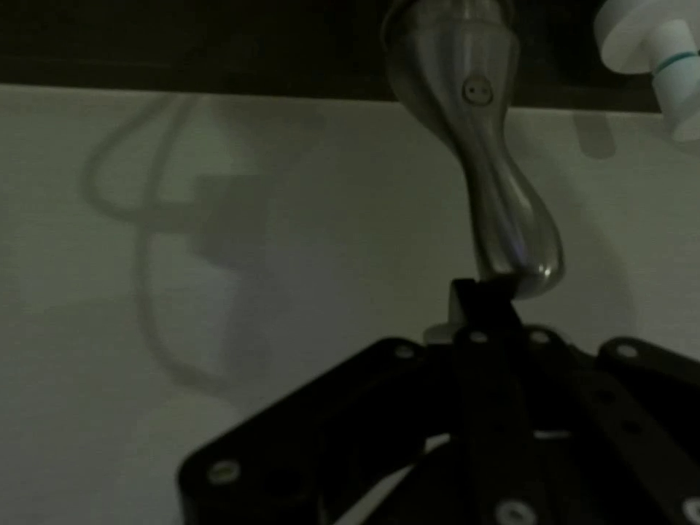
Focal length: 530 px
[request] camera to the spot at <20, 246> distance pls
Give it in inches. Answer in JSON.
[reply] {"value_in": 10.0}
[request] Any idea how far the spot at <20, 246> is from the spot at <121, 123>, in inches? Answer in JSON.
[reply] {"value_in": 3.0}
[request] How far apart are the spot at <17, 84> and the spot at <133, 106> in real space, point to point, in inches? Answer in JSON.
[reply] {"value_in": 2.1}
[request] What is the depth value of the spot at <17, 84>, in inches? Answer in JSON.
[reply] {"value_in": 10.7}
